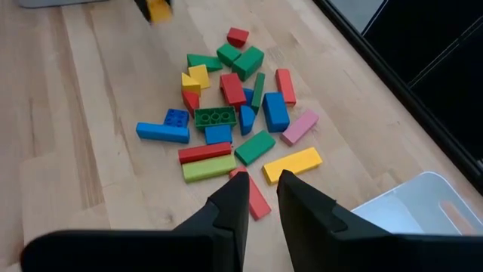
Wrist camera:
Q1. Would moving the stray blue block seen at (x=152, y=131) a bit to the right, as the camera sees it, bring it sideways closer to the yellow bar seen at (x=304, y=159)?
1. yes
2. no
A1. 1

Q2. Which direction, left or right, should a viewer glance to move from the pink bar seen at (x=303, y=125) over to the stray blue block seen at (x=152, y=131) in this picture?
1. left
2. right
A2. 1

